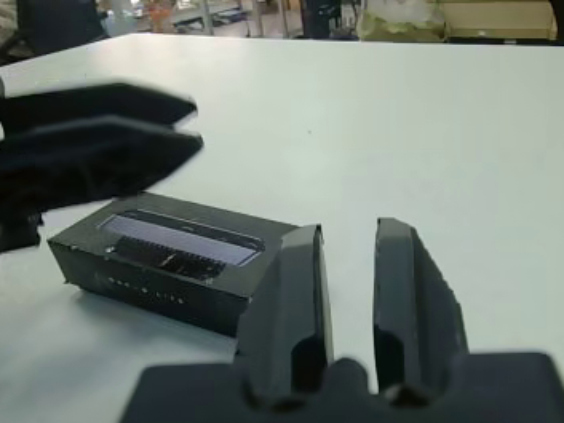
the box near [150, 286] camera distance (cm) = 22.6
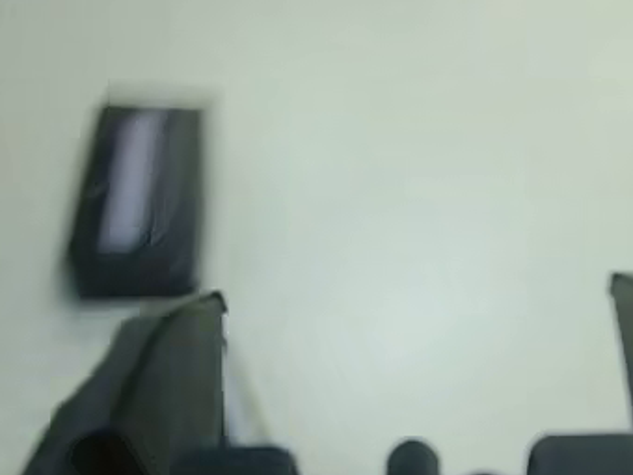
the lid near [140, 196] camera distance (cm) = 27.9
